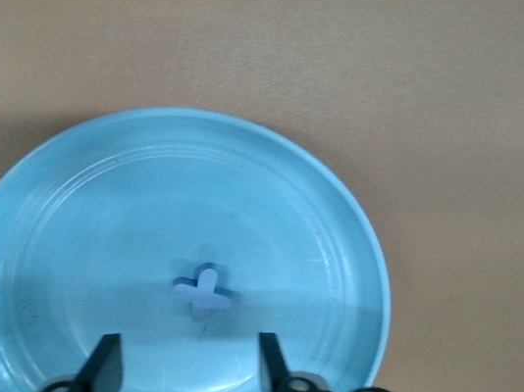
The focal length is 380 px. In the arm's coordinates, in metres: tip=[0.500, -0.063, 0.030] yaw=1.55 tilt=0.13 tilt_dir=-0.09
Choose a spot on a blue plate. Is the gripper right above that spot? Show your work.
Blue plate: at (88, 244)
Going straight down, the gripper lands at: (192, 319)
Error right in the picture ≈ -0.049 m
Error up in the picture ≈ 0.040 m
Picture right, in the arm's axes = (cos(yaw), sin(yaw)) = (cos(1.55), sin(1.55)) = (0.021, 1.000)
Picture up, in the arm's axes = (-sin(yaw), cos(yaw)) = (-1.000, 0.021)
Move = error right · picture right + error up · picture up = -0.049 · (0.021, 1.000) + 0.040 · (-1.000, 0.021) = (-0.041, -0.048) m
New position = tip + move = (0.500, -0.063) + (-0.041, -0.048) = (0.459, -0.111) m
Distance to move = √((-0.041)² + (-0.048)²) = 0.063 m
Lined up (within 0.02 m)? 0.063 ≥ 0.02, so no
